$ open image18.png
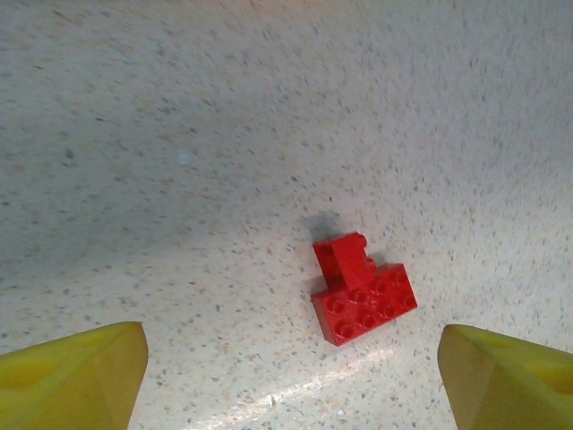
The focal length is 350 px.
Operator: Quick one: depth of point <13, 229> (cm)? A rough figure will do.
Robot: 19 cm.
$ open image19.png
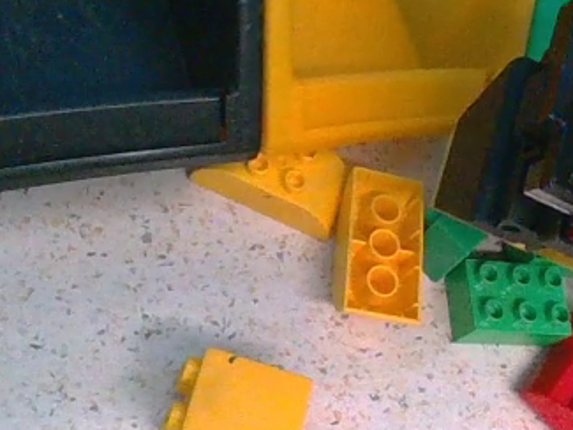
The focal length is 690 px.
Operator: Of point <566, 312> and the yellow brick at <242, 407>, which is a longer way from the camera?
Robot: Point <566, 312>.
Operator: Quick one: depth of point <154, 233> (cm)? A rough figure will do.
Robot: 27 cm.
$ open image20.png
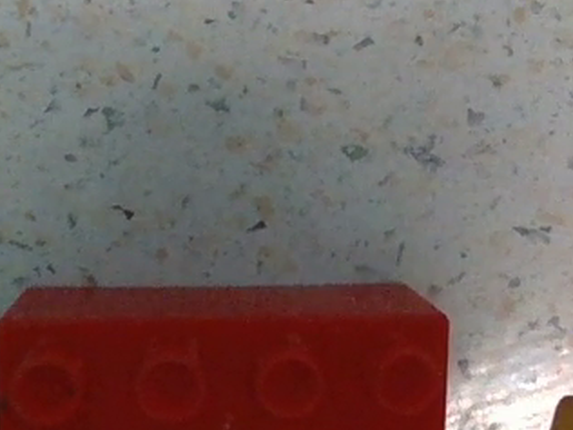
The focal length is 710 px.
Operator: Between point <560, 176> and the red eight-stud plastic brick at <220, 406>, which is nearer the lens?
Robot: The red eight-stud plastic brick at <220, 406>.
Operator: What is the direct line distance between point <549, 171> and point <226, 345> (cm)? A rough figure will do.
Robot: 6 cm.
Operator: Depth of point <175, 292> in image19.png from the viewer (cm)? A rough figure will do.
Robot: 27 cm.
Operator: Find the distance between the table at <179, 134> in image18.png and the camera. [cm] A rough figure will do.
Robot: 22 cm.
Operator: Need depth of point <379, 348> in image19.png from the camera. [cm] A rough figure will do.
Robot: 28 cm.
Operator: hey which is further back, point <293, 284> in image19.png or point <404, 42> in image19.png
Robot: Point <404, 42> in image19.png.
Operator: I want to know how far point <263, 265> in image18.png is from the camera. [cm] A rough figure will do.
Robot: 22 cm.
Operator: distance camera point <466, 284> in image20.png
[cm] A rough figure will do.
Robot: 12 cm.
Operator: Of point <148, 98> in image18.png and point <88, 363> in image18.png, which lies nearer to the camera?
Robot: Point <88, 363> in image18.png.
